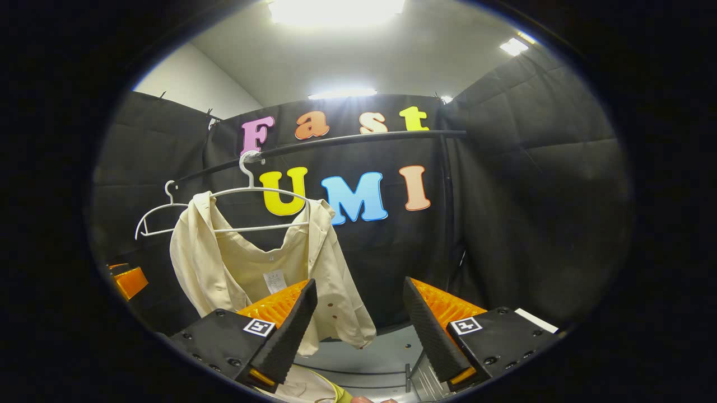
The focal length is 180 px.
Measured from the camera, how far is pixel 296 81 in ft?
6.006

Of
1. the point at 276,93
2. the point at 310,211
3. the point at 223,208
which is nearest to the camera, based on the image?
the point at 310,211

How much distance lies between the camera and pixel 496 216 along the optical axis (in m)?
0.664

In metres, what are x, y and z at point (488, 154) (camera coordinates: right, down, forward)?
(0.643, -0.291, 0.691)

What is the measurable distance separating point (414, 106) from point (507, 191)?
92.2cm

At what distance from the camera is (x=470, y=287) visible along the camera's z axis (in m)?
0.832

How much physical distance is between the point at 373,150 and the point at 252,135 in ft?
2.742

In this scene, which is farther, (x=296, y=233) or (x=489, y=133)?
(x=489, y=133)

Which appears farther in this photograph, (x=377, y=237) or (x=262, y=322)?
(x=377, y=237)

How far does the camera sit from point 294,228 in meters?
0.415

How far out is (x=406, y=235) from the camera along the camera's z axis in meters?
1.020

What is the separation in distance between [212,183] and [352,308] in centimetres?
117.0

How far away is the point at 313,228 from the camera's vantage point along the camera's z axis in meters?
0.407

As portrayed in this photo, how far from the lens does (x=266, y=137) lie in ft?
3.229

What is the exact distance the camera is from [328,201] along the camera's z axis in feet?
3.228

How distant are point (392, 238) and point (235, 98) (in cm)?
281.9

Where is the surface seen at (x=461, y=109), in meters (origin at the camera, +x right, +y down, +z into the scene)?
(0.641, -0.695, 0.841)

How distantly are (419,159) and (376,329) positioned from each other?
4.990ft

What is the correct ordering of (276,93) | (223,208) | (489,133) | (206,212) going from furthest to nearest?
1. (276,93)
2. (223,208)
3. (489,133)
4. (206,212)

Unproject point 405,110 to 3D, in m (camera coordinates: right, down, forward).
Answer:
(0.314, -0.754, 1.054)

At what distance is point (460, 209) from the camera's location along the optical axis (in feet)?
3.072

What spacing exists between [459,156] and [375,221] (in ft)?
2.270

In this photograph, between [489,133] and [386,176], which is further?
[386,176]
